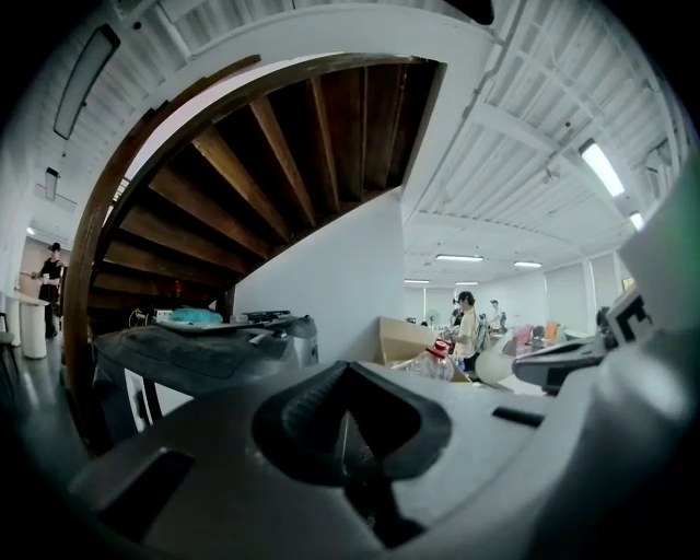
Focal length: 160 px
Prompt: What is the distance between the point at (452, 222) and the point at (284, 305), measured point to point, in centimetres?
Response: I get 260.1 cm.

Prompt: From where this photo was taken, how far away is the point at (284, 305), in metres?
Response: Somewhere near 1.519 m.

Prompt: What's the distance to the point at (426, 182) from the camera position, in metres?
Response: Approximately 1.370 m.

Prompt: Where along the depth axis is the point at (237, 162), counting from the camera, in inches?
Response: Estimated at 26.0 in.

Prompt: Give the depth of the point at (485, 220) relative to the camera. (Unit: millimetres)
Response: About 2219 mm.

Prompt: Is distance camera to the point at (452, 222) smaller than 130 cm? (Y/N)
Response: N

